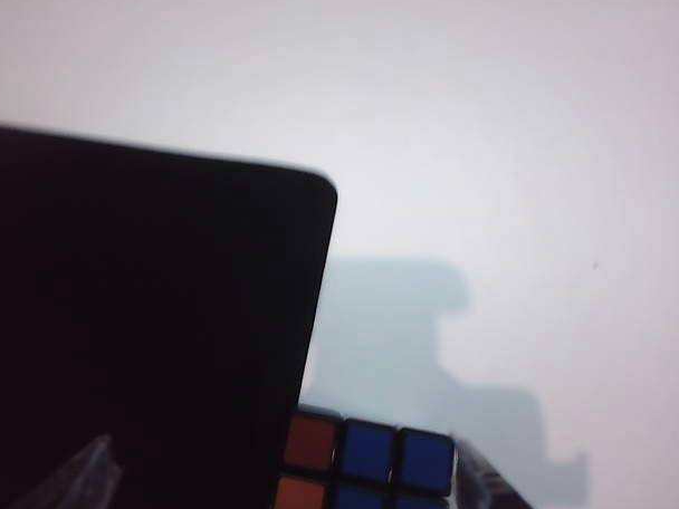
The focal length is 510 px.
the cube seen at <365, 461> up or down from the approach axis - Down.
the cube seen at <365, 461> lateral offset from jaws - Right by 0.8 inches.
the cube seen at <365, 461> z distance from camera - 6.8 inches.
